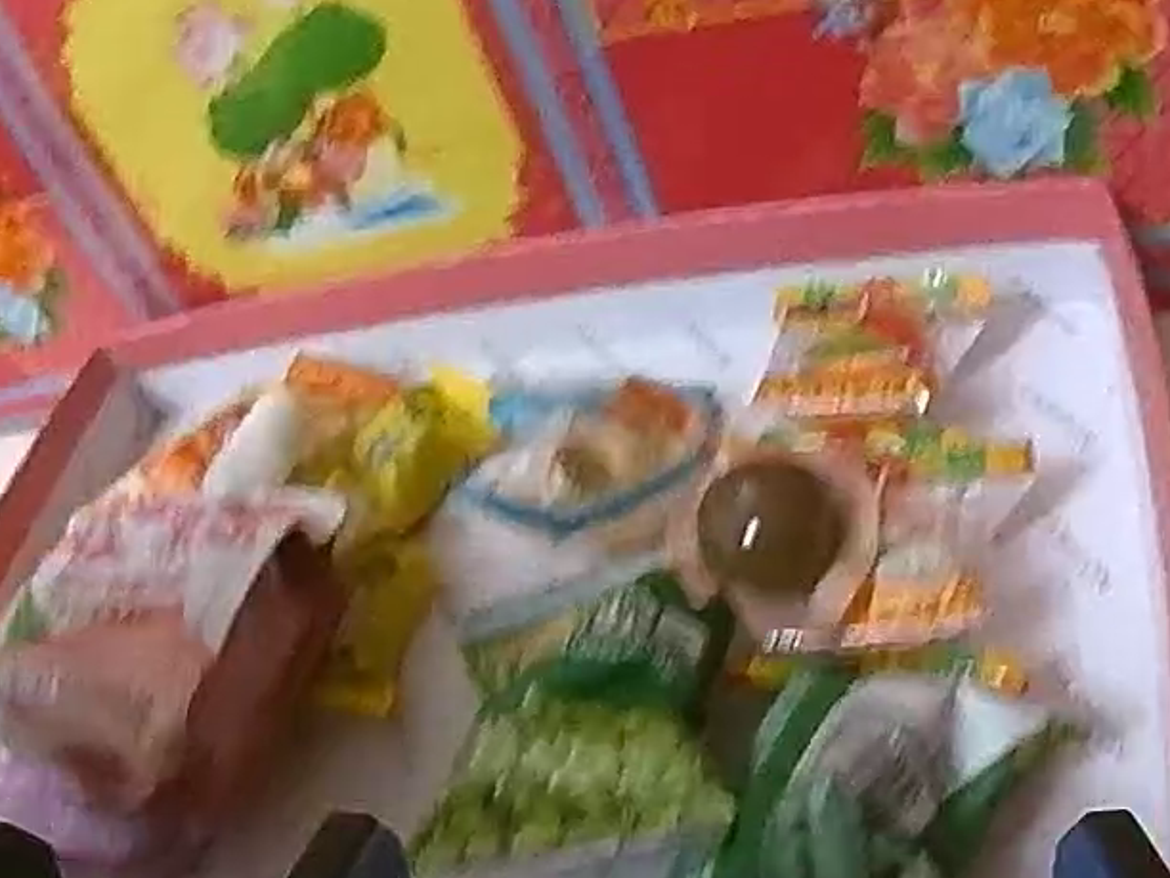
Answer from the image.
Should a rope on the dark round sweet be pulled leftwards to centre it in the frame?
Yes.

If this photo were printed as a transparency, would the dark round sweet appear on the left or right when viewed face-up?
Right.

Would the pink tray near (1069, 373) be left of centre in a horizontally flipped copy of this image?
Yes.

